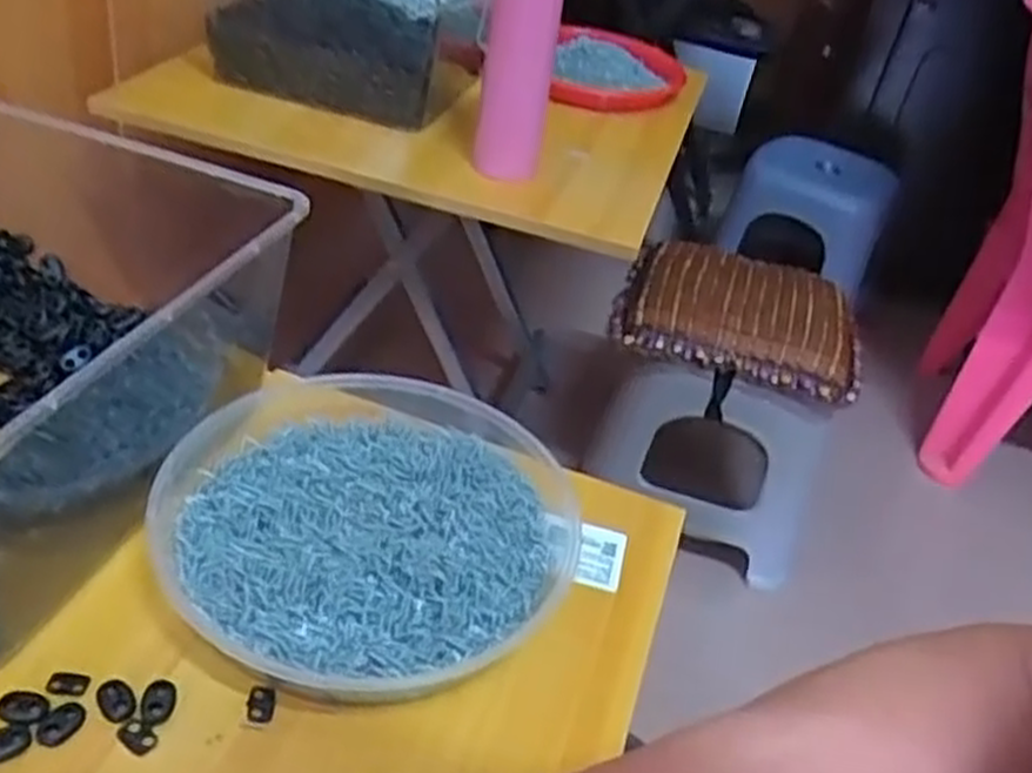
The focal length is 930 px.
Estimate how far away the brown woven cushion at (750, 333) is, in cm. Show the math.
Endpoints: (614, 297), (859, 363)
Physical size ~ 31.8 cm
Size in the image = sqrt((859 - 614)**2 + (363 - 297)**2) = 254 px
Depth = focal length * physical size / size in the image = 930 * 31.8 / 254 = 116.4 cm
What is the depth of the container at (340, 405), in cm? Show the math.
Endpoints: (146, 536), (578, 536)
Physical size ~ 24.2 cm
Size in the image = 578 - 146 = 432 px
Depth = focal length * physical size / size in the image = 930 * 24.2 / 432 = 52.1 cm
